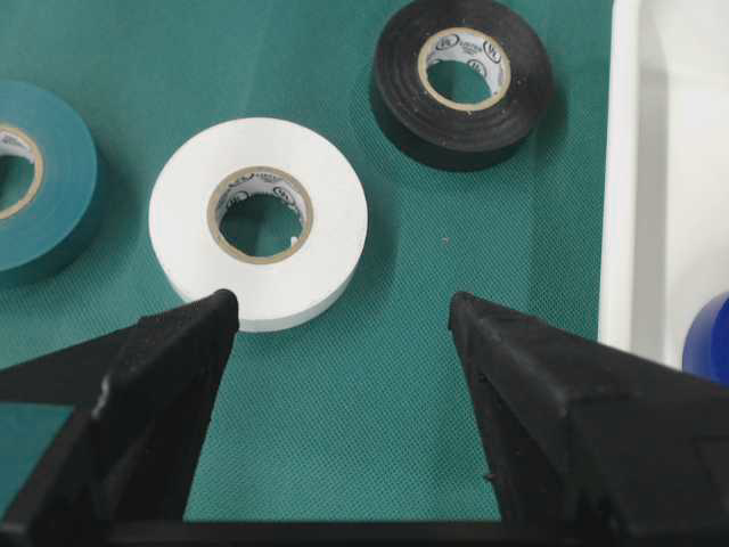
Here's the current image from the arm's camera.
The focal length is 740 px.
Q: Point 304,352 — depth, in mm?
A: 265 mm.
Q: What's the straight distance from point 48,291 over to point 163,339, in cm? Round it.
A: 17 cm.
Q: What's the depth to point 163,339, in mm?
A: 116 mm.
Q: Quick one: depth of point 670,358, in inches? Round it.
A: 11 in.
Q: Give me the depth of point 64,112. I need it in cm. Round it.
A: 26 cm.
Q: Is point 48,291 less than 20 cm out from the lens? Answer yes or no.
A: No.
